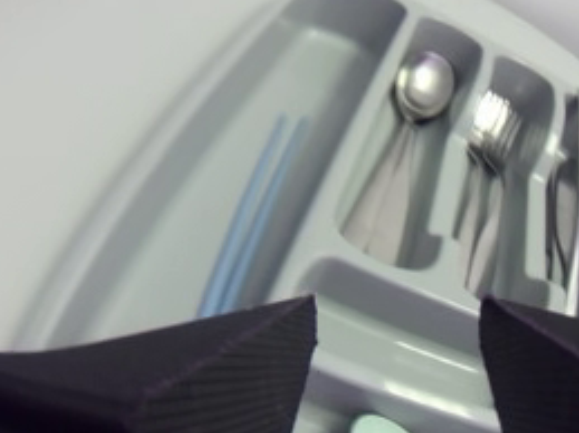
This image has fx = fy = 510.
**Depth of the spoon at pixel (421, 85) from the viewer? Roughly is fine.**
approximately 352 mm

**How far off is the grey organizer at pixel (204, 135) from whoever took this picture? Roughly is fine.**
approximately 275 mm

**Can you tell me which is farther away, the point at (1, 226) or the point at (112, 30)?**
the point at (112, 30)

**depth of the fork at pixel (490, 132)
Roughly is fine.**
approximately 354 mm

